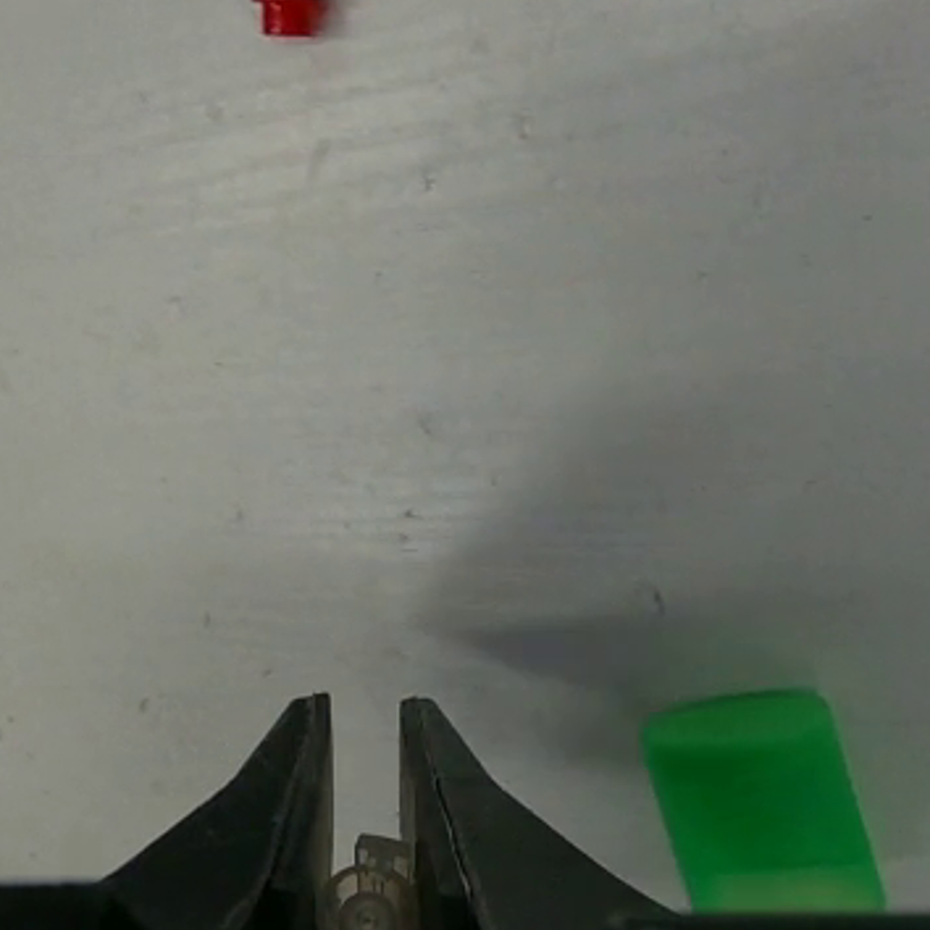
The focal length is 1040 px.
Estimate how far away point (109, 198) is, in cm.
16.2
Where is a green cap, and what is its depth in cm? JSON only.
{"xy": [750, 768], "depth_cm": 14.0}
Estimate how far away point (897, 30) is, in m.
0.111
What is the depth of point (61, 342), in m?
0.176
